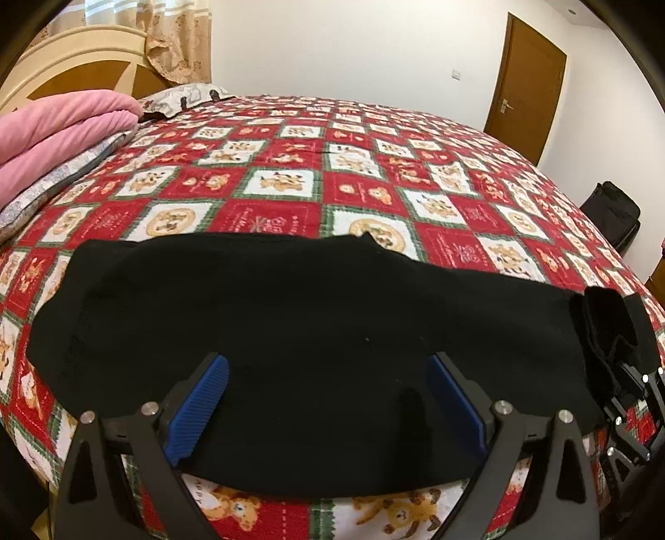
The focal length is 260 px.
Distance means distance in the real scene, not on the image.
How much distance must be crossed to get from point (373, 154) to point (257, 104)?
716mm

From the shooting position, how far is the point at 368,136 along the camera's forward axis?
0.48 meters

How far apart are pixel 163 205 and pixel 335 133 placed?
375mm

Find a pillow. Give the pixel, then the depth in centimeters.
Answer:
(183, 96), 67.8 centimeters

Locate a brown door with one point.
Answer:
(528,83)

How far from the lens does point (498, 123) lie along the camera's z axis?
1.67 meters

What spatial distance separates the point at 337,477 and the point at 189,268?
5.66 inches

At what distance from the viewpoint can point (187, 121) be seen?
55.3cm

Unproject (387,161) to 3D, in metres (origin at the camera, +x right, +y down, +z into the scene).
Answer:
(0.105, -0.206, 0.388)

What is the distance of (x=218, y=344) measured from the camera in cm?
12.1

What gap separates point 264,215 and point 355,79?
2.09 meters

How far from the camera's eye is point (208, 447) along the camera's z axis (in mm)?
83

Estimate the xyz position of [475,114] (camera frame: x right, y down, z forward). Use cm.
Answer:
(142.7, -161.0, 169.8)

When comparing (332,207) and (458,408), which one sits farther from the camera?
(332,207)

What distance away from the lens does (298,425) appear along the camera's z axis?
97 mm

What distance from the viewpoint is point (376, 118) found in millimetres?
695

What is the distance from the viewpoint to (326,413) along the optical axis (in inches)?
4.02

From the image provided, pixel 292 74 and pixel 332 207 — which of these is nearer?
pixel 332 207

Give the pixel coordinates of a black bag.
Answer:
(611,212)

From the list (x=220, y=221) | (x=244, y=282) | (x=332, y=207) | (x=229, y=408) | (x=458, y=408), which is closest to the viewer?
(x=458, y=408)
